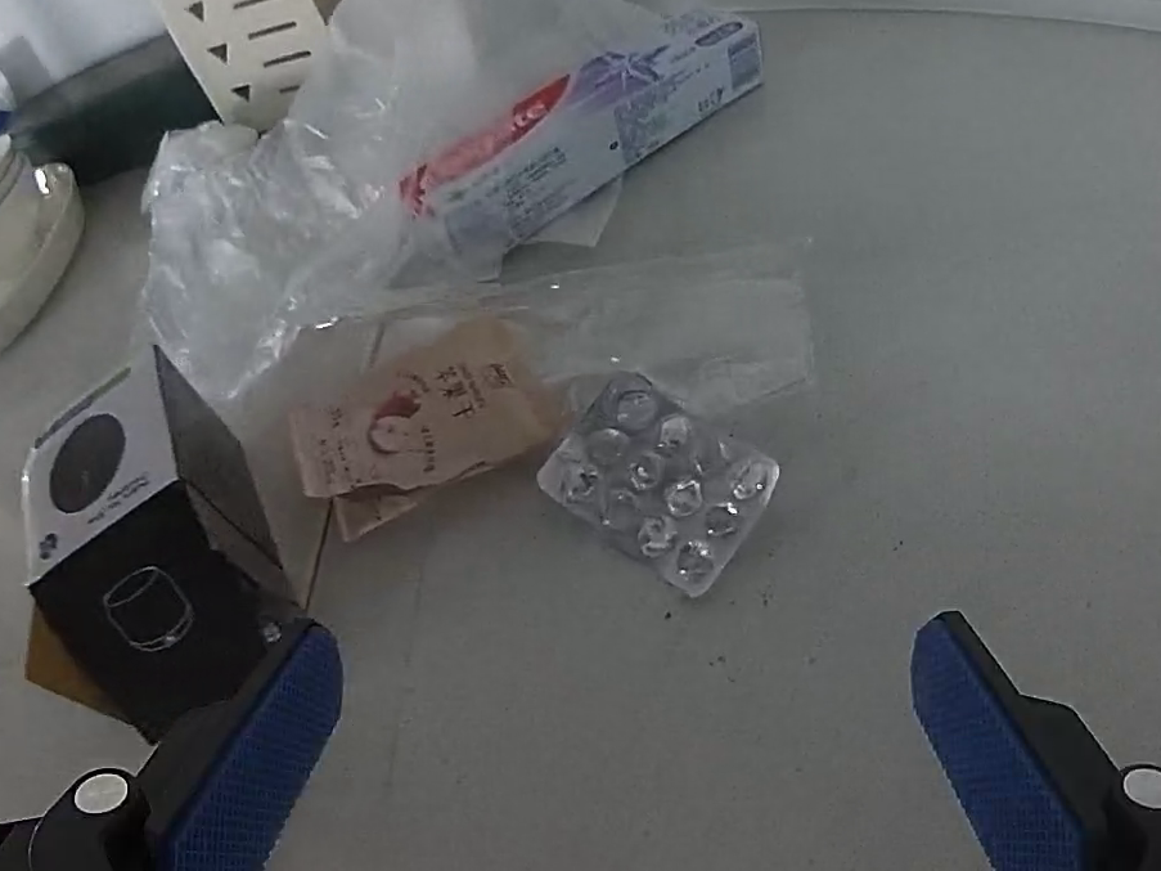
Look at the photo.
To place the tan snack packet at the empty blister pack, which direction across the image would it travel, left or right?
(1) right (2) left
(1) right
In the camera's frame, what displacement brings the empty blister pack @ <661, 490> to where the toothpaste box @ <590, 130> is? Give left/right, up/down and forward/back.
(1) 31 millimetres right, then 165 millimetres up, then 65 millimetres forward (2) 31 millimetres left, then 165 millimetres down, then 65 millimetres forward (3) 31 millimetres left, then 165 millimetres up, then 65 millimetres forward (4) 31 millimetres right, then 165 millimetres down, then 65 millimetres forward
(3) 31 millimetres left, then 165 millimetres up, then 65 millimetres forward
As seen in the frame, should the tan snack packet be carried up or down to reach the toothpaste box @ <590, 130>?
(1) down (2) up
(2) up
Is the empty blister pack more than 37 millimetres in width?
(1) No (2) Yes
(2) Yes
